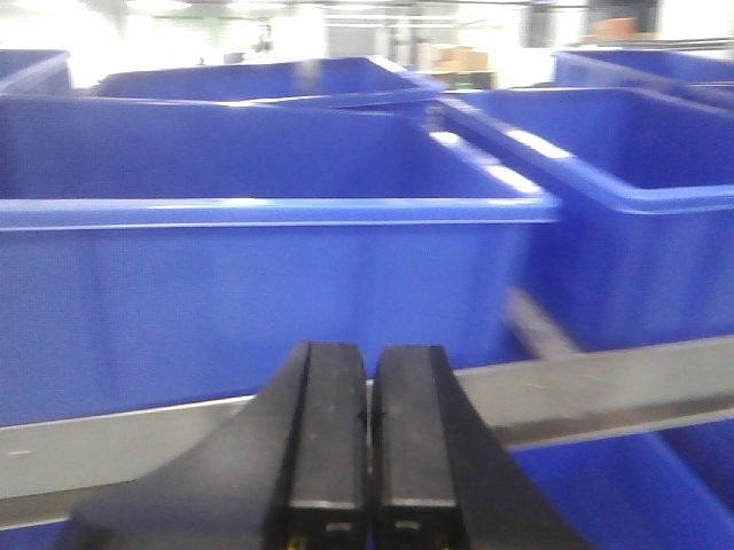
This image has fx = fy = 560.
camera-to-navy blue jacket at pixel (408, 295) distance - Not visible
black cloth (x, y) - Not in view
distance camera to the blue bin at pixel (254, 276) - 15.1 inches
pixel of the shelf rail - (595, 384)
